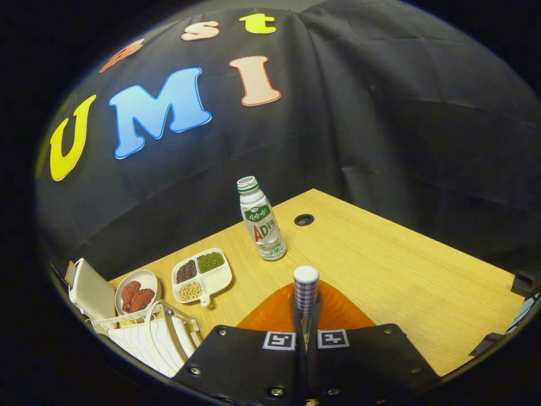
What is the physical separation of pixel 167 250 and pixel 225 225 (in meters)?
0.250

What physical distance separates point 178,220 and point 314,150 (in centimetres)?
63.6

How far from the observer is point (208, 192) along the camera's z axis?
621 millimetres

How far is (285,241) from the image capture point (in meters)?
0.421

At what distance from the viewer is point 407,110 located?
1.492 feet

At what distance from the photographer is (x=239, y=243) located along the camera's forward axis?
0.455 meters

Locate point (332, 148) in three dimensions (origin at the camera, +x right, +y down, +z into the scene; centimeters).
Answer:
(27.5, -29.4, 77.9)

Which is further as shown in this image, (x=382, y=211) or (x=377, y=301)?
(x=382, y=211)

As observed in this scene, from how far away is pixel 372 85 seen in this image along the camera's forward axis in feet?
1.672

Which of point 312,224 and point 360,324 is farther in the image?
point 312,224

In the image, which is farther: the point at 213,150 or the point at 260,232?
the point at 213,150

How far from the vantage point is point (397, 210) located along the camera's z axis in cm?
67.3

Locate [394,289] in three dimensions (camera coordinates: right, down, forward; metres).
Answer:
(0.191, 0.162, 0.216)

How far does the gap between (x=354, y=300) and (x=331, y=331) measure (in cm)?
22.2

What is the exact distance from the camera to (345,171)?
2.634ft

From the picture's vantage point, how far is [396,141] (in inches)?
22.03

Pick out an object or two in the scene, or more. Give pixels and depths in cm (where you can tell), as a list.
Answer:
- spoon [306,290]: 9.1 cm
- orange plate [336,310]: 8.6 cm
- wooden table [421,282]: 20.2 cm
- white wire dish rack [150,332]
- white toaster [89,290]
- green label [257,213]: 30.4 cm

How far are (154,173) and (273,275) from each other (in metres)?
0.504
